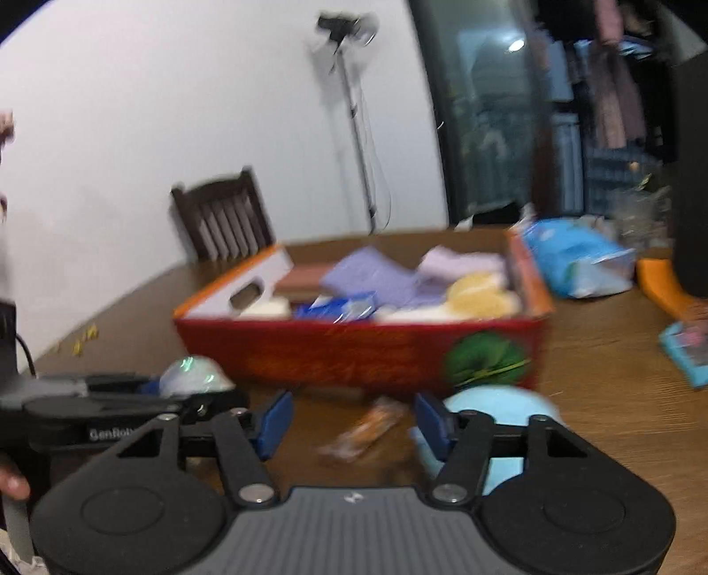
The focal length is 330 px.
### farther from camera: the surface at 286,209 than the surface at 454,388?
yes

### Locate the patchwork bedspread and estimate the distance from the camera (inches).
I don't see any patchwork bedspread in this image.

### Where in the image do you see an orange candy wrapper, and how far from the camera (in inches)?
367,431, 8.3 inches

